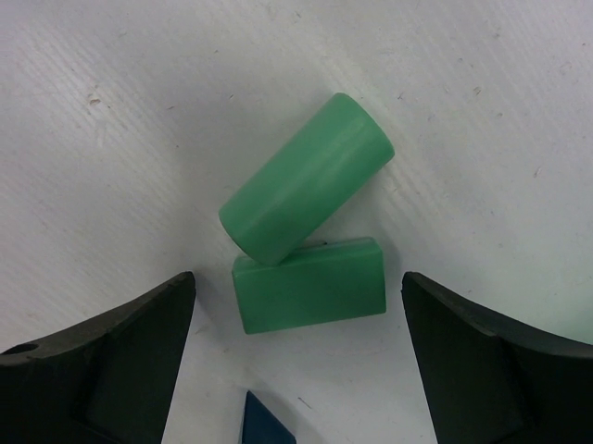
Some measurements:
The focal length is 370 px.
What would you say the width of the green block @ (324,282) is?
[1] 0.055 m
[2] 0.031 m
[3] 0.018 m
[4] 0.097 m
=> [2]
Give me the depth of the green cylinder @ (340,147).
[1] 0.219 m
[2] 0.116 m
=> [2]
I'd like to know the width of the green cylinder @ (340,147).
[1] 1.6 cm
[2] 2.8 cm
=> [2]
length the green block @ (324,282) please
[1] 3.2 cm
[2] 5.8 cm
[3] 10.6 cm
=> [2]
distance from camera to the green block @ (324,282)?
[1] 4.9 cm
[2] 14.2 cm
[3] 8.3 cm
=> [2]
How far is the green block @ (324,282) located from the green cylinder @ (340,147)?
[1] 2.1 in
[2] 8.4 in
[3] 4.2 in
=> [1]
